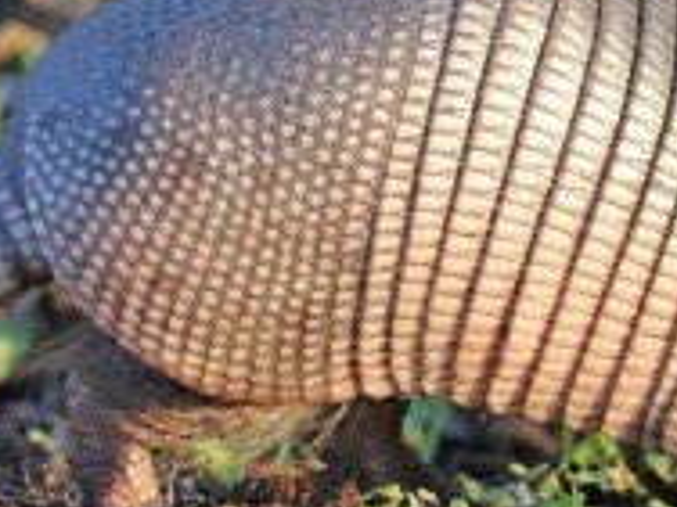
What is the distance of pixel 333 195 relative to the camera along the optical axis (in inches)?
214

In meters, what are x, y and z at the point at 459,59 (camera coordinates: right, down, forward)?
(0.19, -0.31, 5.40)

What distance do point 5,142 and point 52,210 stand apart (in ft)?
0.65

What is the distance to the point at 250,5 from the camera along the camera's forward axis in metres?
5.45

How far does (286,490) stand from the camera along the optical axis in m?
6.07

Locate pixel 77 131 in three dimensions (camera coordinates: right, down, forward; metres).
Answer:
(-0.42, -0.20, 5.45)

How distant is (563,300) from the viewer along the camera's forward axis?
220 inches

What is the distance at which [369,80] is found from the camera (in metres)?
5.39

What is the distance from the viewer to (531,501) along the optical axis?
6041 mm

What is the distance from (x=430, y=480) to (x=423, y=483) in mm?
116

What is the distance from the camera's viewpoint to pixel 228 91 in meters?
5.39

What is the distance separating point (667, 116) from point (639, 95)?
6cm

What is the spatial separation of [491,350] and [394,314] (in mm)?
204

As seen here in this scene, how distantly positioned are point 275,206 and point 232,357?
0.29 meters

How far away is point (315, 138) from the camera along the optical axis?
539 centimetres

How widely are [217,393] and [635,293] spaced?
2.32 feet

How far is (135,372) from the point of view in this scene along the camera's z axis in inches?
225

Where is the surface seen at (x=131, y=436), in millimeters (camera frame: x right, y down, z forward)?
(-350, 311, 5755)
